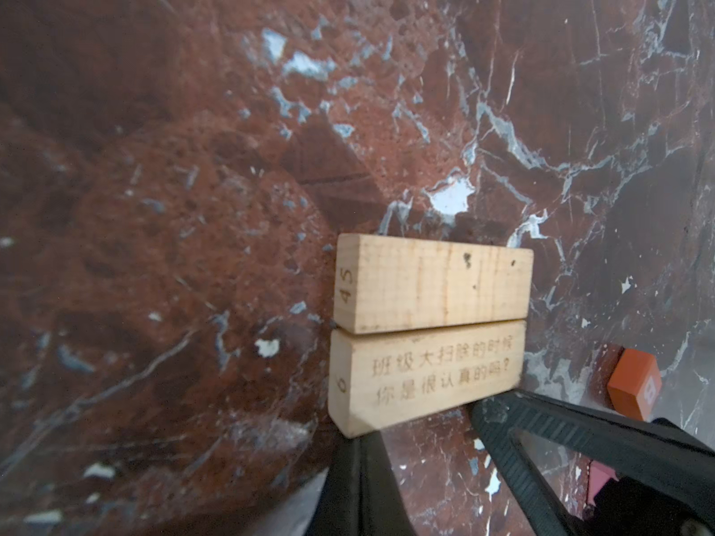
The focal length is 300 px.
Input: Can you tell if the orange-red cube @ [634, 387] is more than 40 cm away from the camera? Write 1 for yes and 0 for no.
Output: 0
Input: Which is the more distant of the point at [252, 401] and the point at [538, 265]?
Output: the point at [538, 265]
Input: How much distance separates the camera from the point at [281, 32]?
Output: 7.7 cm
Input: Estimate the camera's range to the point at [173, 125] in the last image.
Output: 6.9 cm
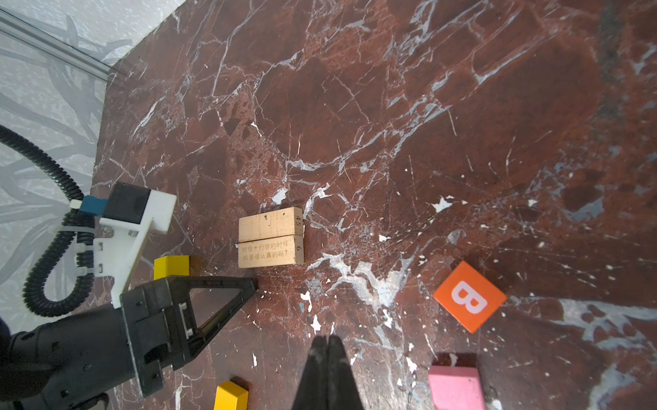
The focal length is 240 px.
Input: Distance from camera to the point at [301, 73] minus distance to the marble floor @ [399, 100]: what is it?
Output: 6.1 cm
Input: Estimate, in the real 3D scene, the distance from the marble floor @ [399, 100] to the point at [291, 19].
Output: 18.4 cm
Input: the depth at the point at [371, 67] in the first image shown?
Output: 9.0 cm
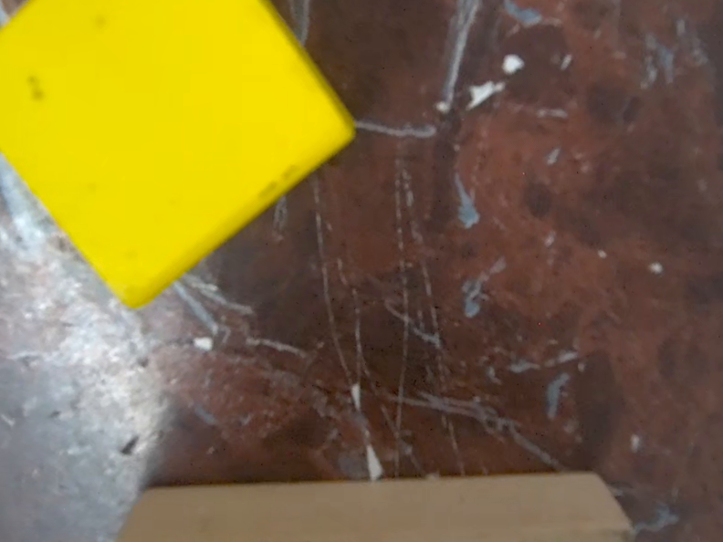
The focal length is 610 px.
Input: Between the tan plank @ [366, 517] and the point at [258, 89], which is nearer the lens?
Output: the point at [258, 89]
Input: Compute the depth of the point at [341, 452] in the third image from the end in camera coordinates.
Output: 7.9 cm
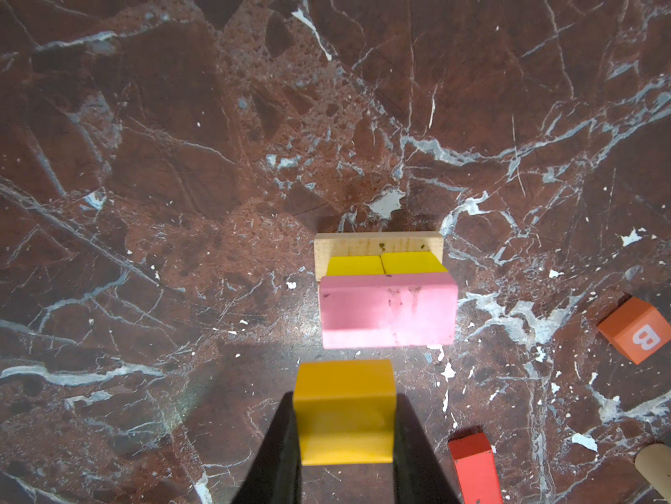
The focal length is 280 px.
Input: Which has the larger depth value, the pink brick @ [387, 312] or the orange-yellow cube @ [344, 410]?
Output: the pink brick
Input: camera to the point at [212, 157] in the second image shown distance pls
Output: 33.2 cm
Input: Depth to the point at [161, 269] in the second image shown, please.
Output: 30.0 cm
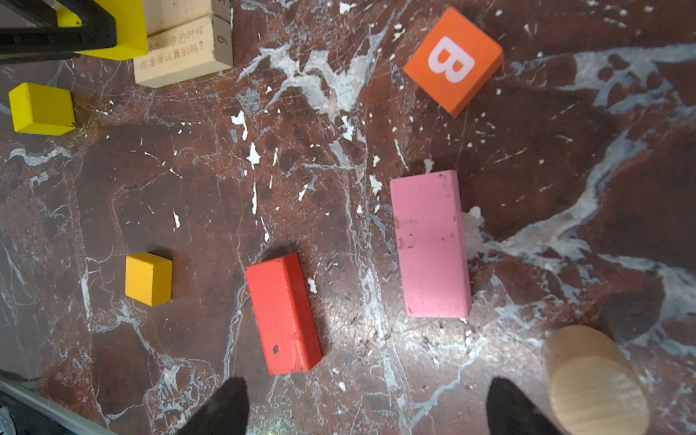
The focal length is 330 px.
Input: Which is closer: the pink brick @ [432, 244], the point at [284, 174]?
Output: the pink brick @ [432, 244]
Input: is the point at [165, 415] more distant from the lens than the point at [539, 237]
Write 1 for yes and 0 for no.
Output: 1
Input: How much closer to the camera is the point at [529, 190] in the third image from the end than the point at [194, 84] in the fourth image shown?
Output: 6.3 cm
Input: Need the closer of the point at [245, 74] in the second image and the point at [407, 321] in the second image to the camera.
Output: the point at [407, 321] in the second image
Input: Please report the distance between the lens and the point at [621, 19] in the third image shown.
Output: 8.8 cm
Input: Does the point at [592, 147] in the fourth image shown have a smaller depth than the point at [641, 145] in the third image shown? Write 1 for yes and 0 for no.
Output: 0
